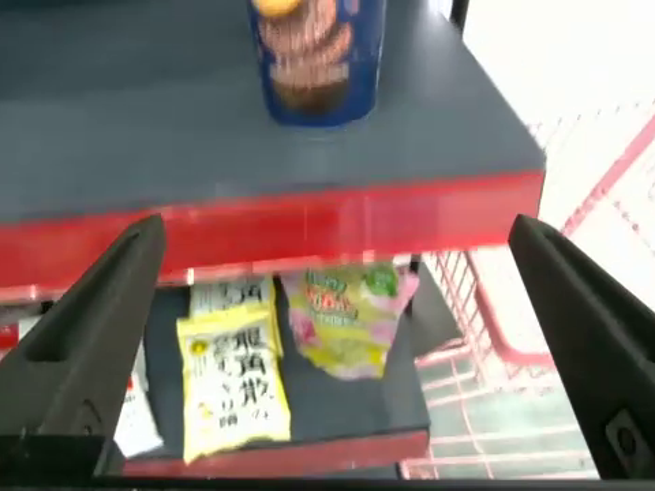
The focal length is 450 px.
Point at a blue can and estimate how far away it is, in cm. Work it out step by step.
Pixel: (317, 55)
Edge pixels: (259, 63), (380, 63)
Size in the image = 380 - 259 = 121 px
Physical size: about 6.2 cm
Depth = focal length * physical size / size in the image = 450 * 6.2 / 121 = 23.1 cm
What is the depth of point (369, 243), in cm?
23.0
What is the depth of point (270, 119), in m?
0.257
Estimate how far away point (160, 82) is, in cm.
29.8
